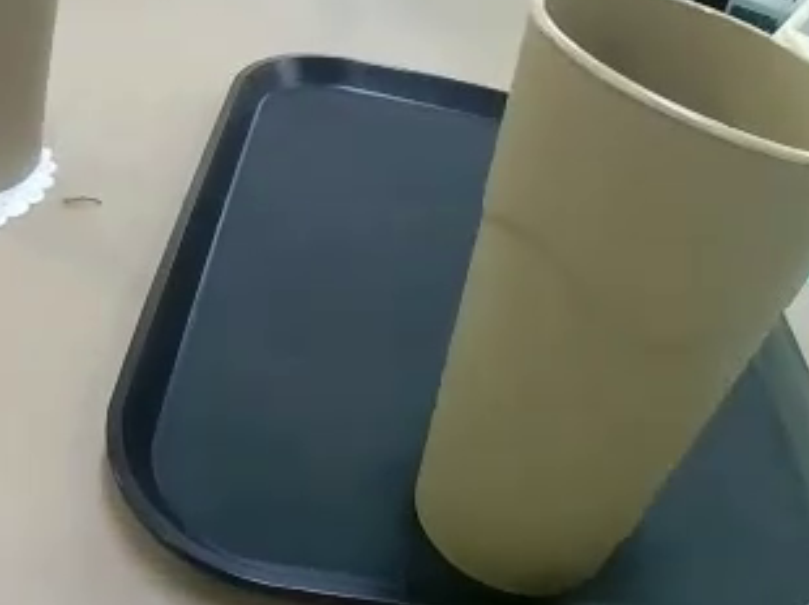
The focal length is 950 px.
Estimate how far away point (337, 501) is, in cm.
28.1
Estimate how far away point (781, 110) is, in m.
0.220
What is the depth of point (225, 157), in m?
0.408
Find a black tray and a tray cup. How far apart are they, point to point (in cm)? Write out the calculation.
Black tray: pixel (277, 384), depth ~ 31.3 cm
Tray cup: pixel (682, 162), depth ~ 16.3 cm
Gap in the image plane ~ 10.8 cm
Depth gap = 31.3 - 16.3 = 15.0 cm
Distance = sqrt(gap in the image plane**2 + depth gap**2) = sqrt(10.8**2 + 15.0**2) = 18.5 cm
